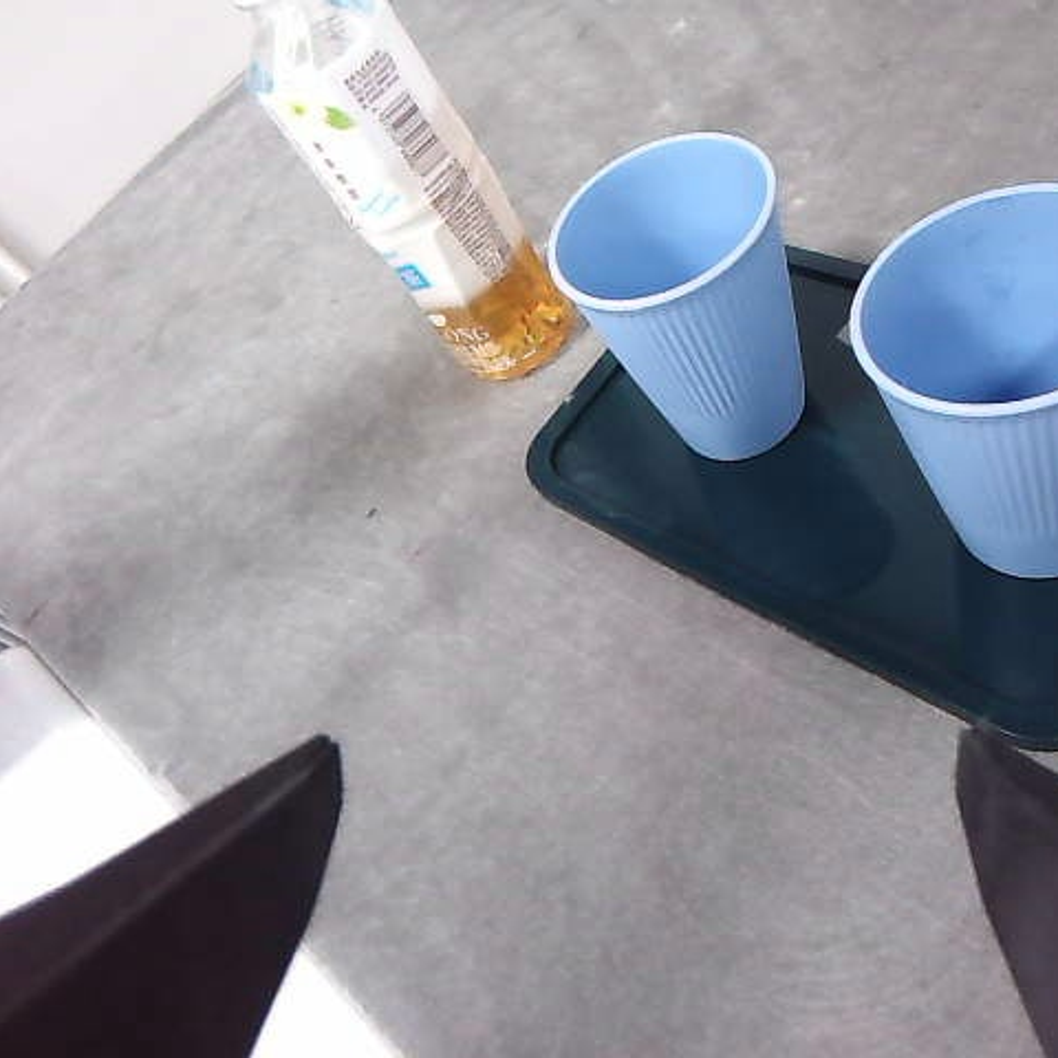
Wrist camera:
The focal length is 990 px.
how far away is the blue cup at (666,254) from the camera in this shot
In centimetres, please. 38.6 centimetres
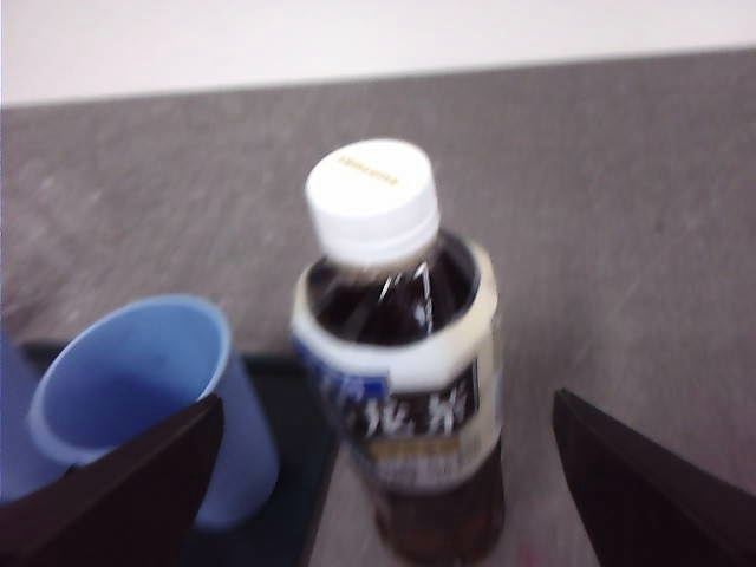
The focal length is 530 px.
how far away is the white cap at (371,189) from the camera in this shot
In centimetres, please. 12.5 centimetres
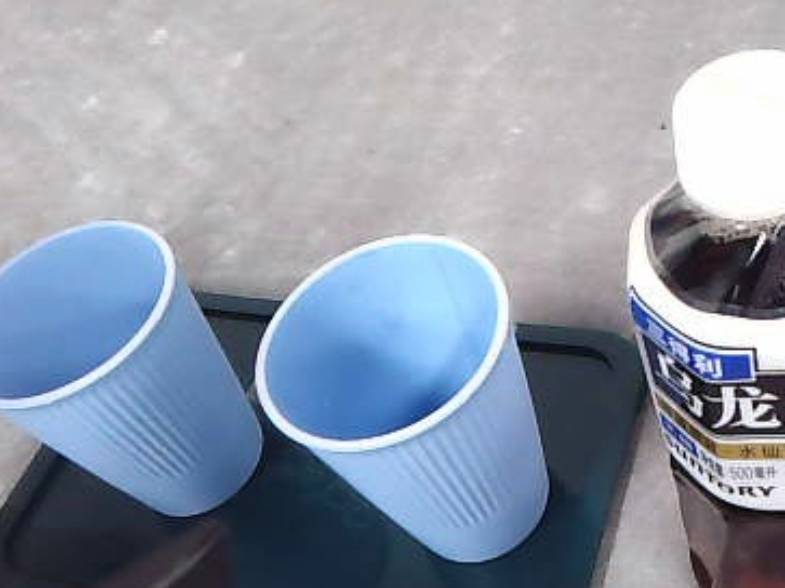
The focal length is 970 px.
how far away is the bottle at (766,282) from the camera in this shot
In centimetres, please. 19.7 centimetres
